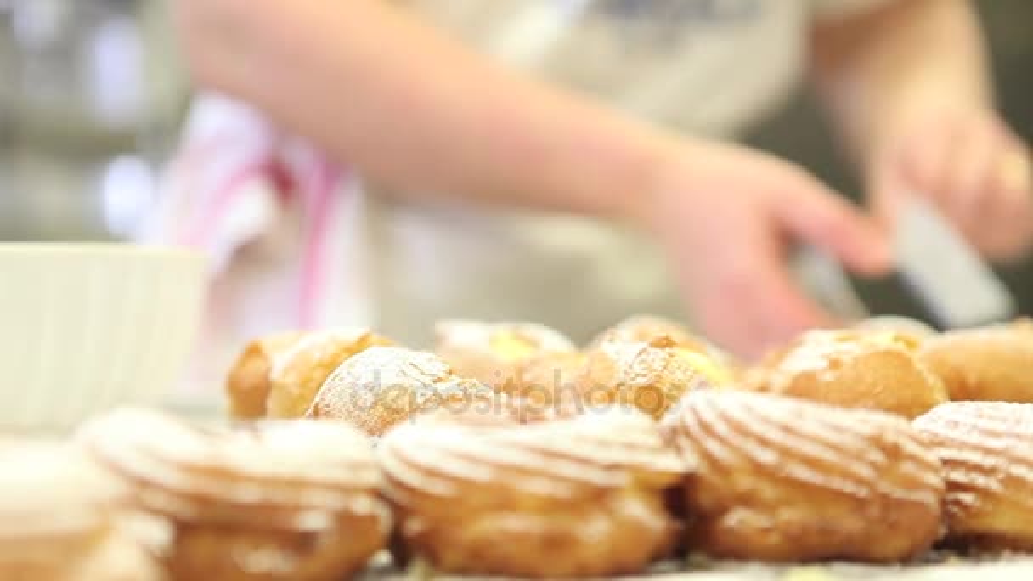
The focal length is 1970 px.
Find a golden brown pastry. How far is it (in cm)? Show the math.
Location: (804, 478)
Edges: (668, 437), (940, 505)
Apparent span = sqrt((940 - 668)^2 + (505 - 437)^2) = 280 px
Real span: about 7.5 cm
Depth = focal length * real span / apparent span = 1970 * 7.5 / 280 = 52.8 cm
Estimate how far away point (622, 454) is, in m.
0.513
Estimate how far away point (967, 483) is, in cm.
55.2
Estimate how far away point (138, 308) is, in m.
0.770
